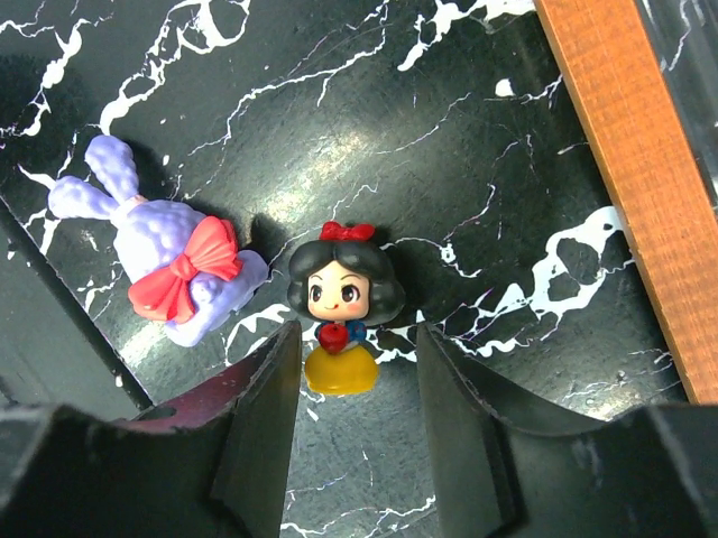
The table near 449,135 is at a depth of 0.15 meters.
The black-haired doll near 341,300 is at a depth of 0.14 meters.
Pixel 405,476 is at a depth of 0.17 meters.
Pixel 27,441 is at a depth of 0.03 meters.
